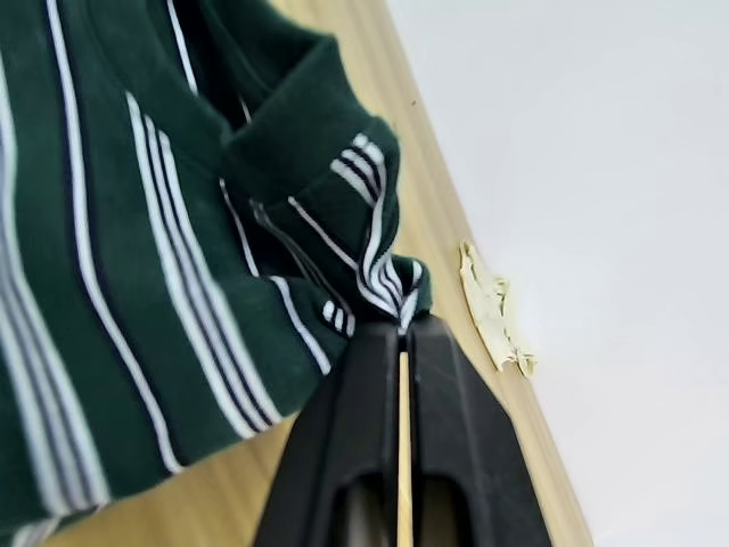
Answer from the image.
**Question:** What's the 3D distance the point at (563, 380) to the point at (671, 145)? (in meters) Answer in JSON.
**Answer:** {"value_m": 0.41}

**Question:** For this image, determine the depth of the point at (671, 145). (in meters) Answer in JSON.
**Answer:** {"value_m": 0.52}

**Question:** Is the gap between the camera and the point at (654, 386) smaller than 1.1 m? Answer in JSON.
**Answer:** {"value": true}

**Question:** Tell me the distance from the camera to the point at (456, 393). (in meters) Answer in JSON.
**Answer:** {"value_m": 0.06}

